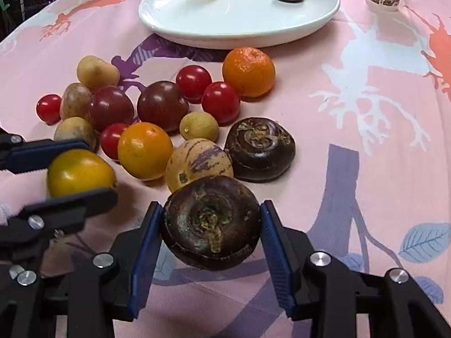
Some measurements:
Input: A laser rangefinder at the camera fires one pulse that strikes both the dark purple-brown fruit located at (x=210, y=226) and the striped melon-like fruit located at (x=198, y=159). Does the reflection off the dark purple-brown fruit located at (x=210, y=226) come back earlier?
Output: Yes
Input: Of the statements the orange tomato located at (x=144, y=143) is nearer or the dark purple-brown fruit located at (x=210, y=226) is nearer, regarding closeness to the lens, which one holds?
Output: The dark purple-brown fruit is nearer
